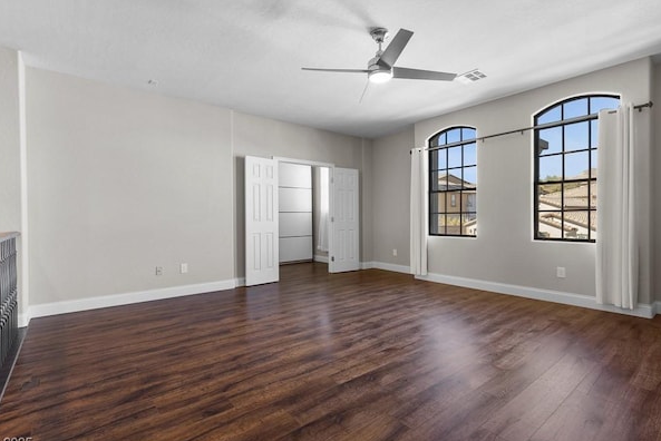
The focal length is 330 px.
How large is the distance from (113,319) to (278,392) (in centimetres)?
255

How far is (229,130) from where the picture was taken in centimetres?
520

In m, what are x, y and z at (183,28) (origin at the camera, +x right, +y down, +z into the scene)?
(-1.31, -1.71, 2.94)

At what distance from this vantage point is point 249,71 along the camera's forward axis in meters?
3.83

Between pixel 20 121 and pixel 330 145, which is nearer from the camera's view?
pixel 20 121

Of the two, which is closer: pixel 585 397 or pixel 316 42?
pixel 585 397

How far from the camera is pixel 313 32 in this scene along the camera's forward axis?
3.02m

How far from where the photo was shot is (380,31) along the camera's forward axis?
9.73 ft

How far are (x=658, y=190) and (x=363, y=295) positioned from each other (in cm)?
360

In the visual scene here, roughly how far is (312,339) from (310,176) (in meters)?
5.79

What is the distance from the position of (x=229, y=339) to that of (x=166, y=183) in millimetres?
2598

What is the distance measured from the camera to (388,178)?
6964mm

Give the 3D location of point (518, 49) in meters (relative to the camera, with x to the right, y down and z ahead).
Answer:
(1.91, -1.73, 3.39)

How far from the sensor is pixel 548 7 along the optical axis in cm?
271

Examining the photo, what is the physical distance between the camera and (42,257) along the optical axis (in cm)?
374

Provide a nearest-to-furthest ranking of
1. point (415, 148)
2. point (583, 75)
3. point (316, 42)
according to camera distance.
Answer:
point (316, 42), point (583, 75), point (415, 148)

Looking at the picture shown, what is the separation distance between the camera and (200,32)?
301 cm

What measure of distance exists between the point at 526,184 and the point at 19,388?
552cm

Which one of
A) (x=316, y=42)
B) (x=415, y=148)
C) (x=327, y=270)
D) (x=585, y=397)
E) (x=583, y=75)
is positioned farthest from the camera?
(x=327, y=270)

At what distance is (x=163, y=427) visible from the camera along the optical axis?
177 centimetres

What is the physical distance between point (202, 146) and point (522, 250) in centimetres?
480

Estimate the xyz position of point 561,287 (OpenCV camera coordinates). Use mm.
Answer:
(2929, 856, 4278)

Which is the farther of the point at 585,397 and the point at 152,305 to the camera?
the point at 152,305
